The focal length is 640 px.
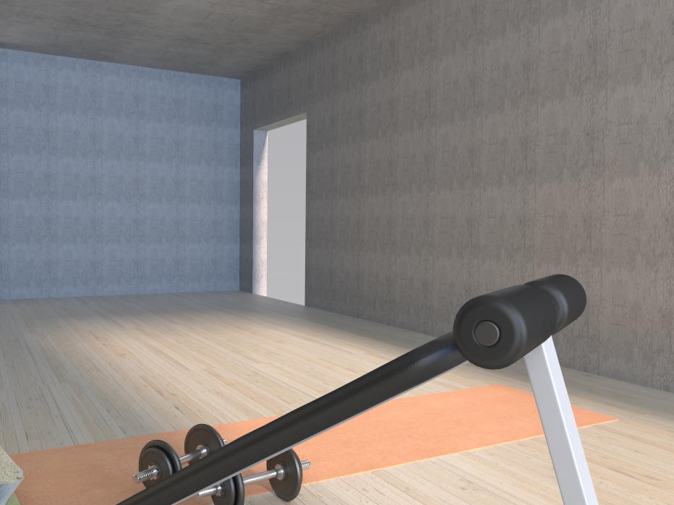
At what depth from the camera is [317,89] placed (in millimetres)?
6574

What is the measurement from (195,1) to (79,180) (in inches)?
115

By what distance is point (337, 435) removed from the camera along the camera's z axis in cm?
254

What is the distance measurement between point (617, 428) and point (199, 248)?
6279 millimetres

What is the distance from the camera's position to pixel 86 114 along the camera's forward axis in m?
7.44

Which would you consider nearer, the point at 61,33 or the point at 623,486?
the point at 623,486

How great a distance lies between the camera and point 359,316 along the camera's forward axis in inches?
232

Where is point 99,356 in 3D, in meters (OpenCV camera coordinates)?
(-1.50, 0.66, 4.01)

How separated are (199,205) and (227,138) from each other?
96cm

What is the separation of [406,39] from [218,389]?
338 cm

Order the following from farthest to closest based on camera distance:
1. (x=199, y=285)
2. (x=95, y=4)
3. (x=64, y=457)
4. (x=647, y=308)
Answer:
(x=199, y=285)
(x=95, y=4)
(x=647, y=308)
(x=64, y=457)

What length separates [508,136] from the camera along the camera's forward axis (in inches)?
169

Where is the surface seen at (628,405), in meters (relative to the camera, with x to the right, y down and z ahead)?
(1.38, 0.73, 3.06)

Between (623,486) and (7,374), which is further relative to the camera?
(7,374)

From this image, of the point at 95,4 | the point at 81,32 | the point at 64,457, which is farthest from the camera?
the point at 81,32

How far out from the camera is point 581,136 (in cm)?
379

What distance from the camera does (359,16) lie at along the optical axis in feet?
19.3

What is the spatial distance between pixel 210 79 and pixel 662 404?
6.68m

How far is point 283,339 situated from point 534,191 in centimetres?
205

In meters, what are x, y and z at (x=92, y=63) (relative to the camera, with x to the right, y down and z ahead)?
(-2.85, -2.22, 7.46)

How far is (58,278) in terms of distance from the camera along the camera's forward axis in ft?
24.1

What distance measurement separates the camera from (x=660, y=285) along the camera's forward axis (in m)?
3.37
